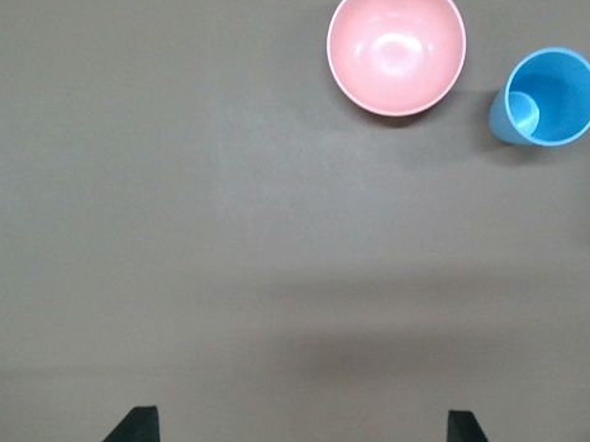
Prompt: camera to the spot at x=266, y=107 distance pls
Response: approx. 55.3 centimeters

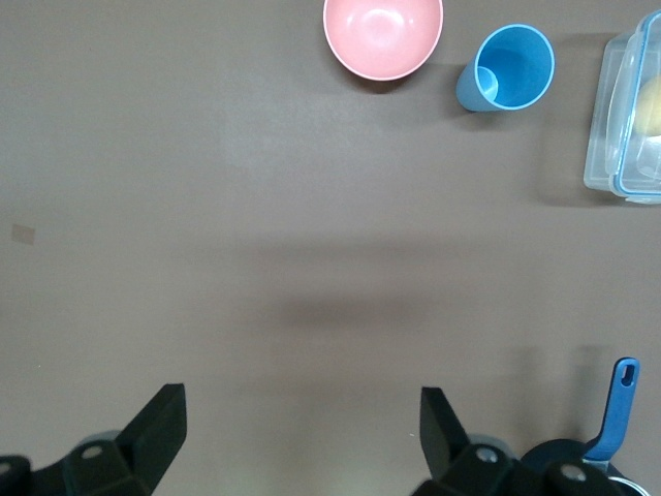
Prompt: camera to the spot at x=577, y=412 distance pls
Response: approx. 60.4 centimeters

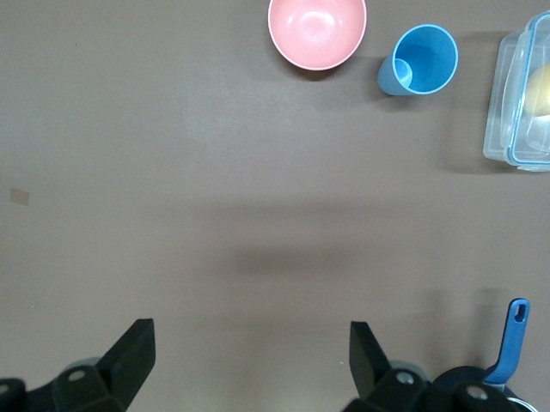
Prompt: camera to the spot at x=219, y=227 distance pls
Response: approx. 56.0 centimeters

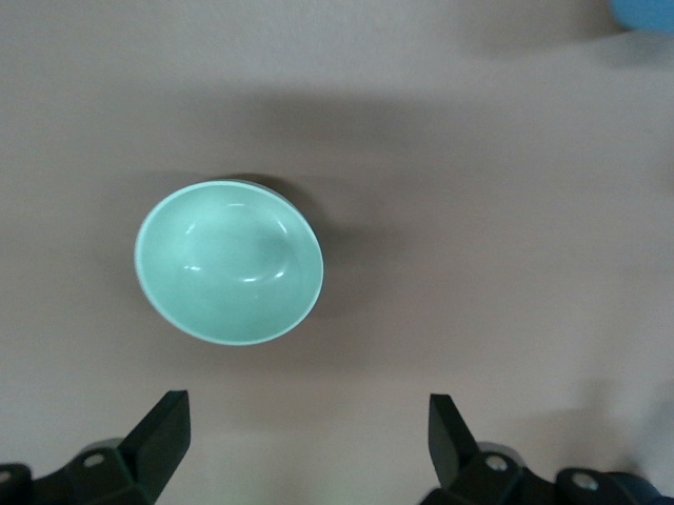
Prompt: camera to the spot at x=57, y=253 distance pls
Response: approx. 34.4 centimeters

